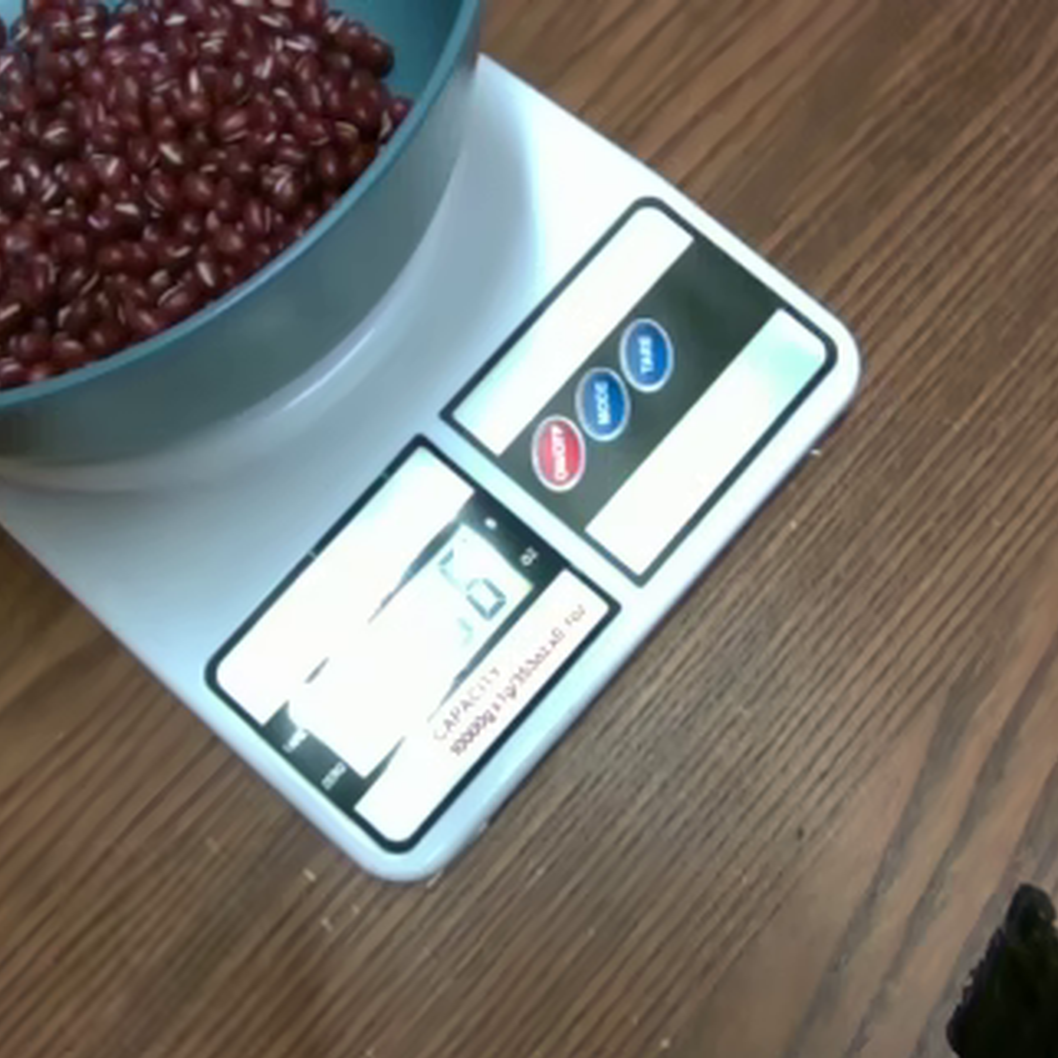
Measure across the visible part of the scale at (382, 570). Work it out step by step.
True size ~ 15.2 cm
Edges: (168, 688), (652, 173)
Size in pixels = sqrt((652 - 168)**2 + (688 - 173)**2) = 707 px
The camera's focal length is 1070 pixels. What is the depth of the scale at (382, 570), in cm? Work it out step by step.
Distance = focal length * true size / size in pixels = 1070 * 15.2 / 707 = 23.0 cm
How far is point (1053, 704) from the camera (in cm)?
22.0
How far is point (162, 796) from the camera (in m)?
0.23
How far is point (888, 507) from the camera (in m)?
0.23
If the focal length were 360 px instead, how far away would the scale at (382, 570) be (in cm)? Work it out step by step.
Distance = focal length * true size / size in pixels = 360 * 15.2 / 707 = 7.7 cm
